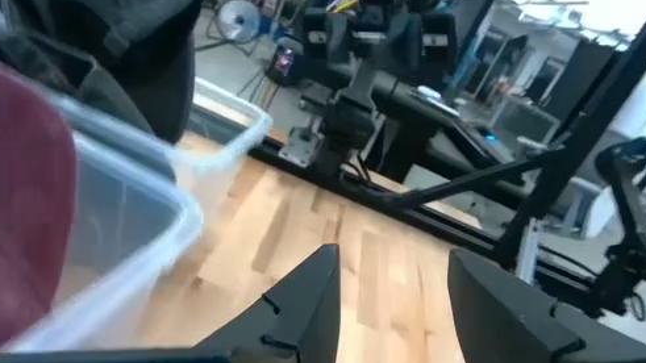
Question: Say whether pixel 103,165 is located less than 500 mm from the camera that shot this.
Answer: yes

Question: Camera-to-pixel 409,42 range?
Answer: roughly 512 mm

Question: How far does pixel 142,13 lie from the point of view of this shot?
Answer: roughly 455 mm

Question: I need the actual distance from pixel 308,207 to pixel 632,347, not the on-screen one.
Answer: roughly 651 mm

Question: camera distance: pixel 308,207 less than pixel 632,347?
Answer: no

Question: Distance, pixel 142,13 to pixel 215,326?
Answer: roughly 324 mm

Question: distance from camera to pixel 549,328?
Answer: roughly 63 mm

